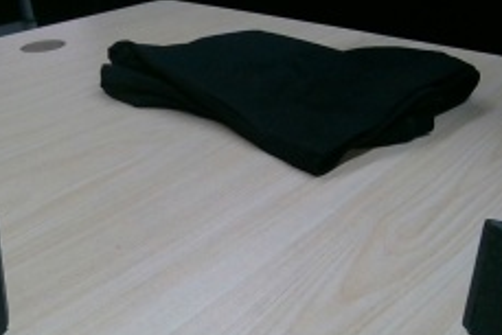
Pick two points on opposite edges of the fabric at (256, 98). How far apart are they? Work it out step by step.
Actual size ≈ 24.5 cm
Endpoints: (102, 81), (433, 119)
Apparent size = √((433 - 102)² + (119 - 81)²) = 333 px
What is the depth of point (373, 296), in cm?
19.4
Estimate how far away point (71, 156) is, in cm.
31.1
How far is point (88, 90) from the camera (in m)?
0.41
